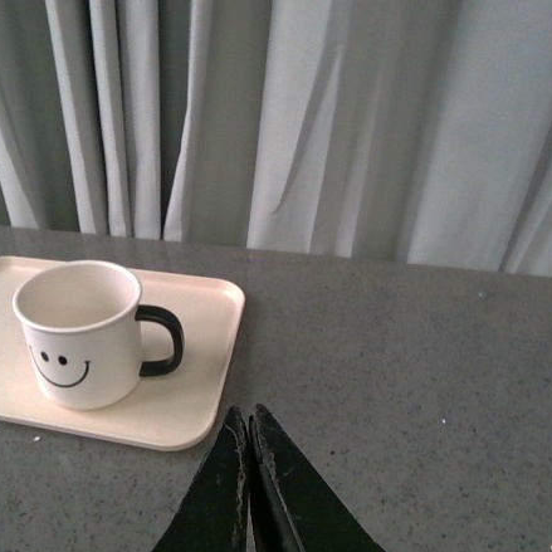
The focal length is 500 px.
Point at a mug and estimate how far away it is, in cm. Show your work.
Position in the image: (78, 311)
Edge pixels: (78, 260), (123, 396)
Span in pixels = √((123 - 78)² + (396 - 260)²) = 143 px
True span ≈ 11.5 cm
Distance from the camera = focal length × true span / span in pixels = 500 × 11.5 / 143 = 40.2 cm
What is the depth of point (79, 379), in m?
0.363
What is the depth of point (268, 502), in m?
0.078
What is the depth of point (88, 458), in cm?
35.8
